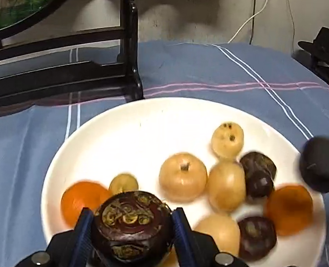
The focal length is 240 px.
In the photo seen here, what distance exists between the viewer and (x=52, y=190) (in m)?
0.179

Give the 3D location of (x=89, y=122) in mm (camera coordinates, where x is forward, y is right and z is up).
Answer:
(246, -79, 12)

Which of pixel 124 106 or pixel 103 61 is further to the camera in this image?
pixel 103 61

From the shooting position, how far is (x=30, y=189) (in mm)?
203

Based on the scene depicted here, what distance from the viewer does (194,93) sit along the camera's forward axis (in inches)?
13.84

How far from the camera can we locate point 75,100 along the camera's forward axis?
13.35 inches

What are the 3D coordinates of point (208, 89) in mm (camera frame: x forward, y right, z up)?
(360, 68, 67)

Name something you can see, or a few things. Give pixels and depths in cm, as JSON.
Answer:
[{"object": "white plate", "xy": [131, 122], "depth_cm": 27.3}]

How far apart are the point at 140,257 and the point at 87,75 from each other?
27.1 centimetres

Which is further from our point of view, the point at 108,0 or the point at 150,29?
the point at 150,29

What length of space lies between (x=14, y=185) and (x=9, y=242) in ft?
0.209

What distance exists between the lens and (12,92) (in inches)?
11.02

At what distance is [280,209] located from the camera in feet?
0.569

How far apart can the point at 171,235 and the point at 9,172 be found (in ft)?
0.663

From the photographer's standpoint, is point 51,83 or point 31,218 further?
point 51,83

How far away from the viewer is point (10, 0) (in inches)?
8.34

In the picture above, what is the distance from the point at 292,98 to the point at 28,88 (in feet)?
1.331

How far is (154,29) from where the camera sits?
3.085ft
